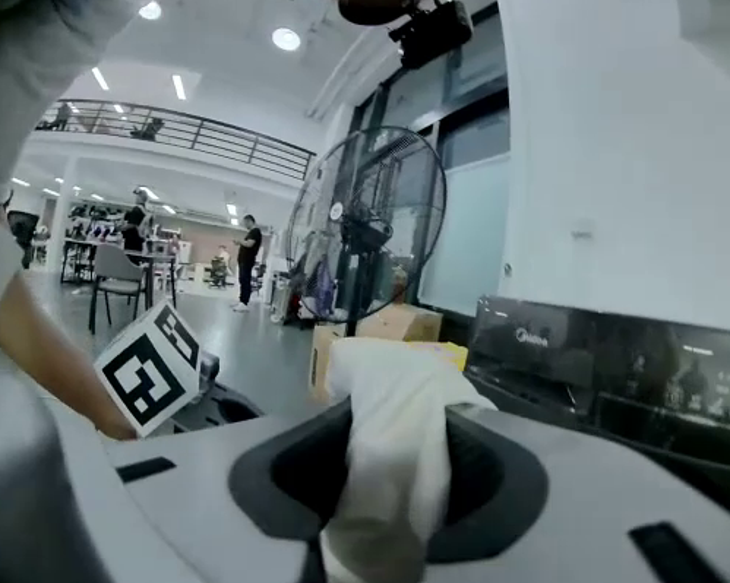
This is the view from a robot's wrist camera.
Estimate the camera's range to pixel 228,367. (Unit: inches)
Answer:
It's 62.3 in away.
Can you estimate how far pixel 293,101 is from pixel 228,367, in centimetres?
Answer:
Best guess: 566.5 cm.
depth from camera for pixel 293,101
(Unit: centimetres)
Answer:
About 417.8 cm.
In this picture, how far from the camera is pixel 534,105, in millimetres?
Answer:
I'd estimate 807 mm.
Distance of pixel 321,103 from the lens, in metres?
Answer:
Close to 4.041 m.
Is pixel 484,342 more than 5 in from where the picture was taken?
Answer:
Yes
